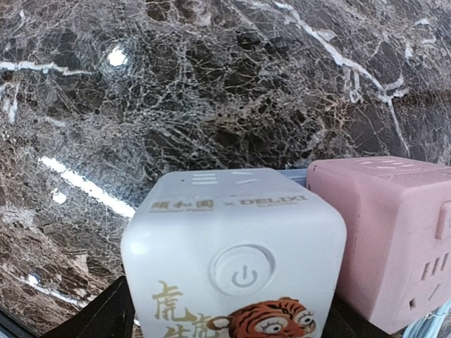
Would a person facing the camera see the round power button near (x=243, y=269) to the right of the pink cube near (x=392, y=201)?
[a] no [b] yes
[b] yes

If this photo were rotated 90 degrees counterclockwise, would the round power button near (x=243, y=269) end up above or below the pink cube near (x=392, y=201)?
[a] above [b] below
[b] below

Pulling a blind down over this picture from the top, which disappears first: the round power button near (x=243, y=269) or the pink cube near (x=392, y=201)?
[a] the round power button [b] the pink cube
[b] the pink cube

